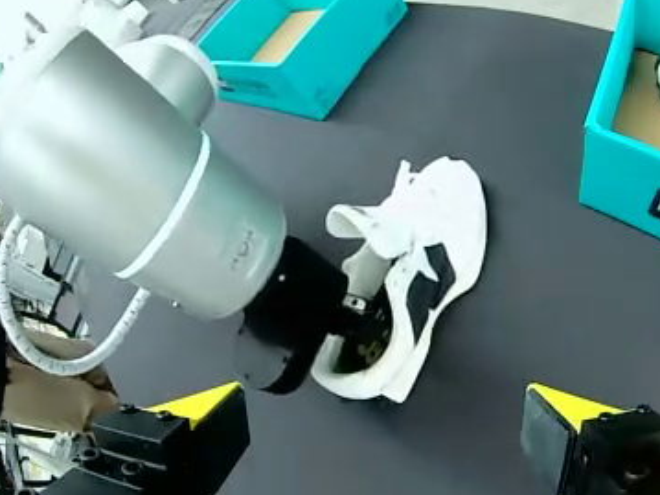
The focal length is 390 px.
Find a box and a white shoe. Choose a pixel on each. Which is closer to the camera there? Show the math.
Box: at (341, 13), depth: about 53.7 cm
White shoe: at (421, 256), depth: about 38.6 cm
Depths: 38.6 < 53.7
Closer to the camera: white shoe
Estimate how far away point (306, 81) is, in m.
0.55
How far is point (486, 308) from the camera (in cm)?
41.3
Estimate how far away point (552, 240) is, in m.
0.41
